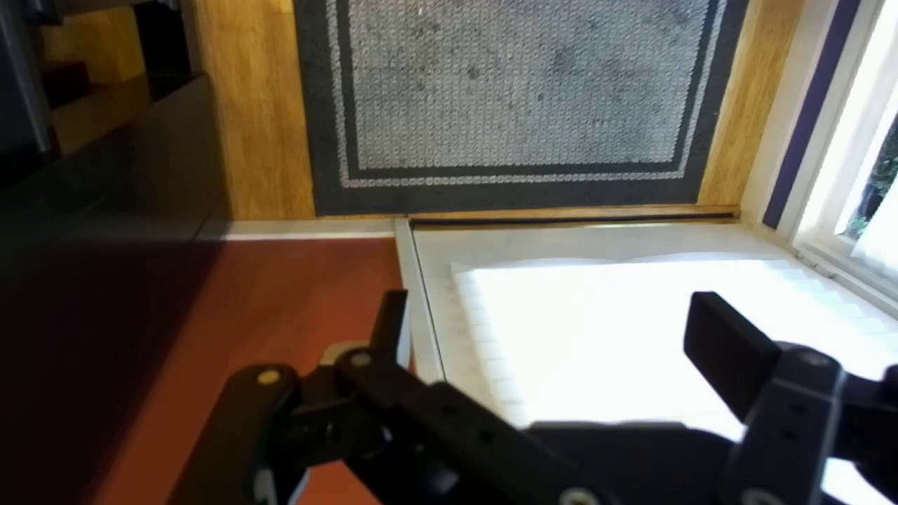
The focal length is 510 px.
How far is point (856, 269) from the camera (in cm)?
133.1
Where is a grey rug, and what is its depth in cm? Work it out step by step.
Location: (494, 104)
Edge pixels: (305, 107), (719, 107)
Size in the image = 719 − 305 = 414 px
Real size ≈ 116.1 cm
Distance from the camera = focal length × real size ÷ size in the image = 510 × 116.1 ÷ 414 = 143.0 cm
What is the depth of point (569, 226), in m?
1.553
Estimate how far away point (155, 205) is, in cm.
87.3
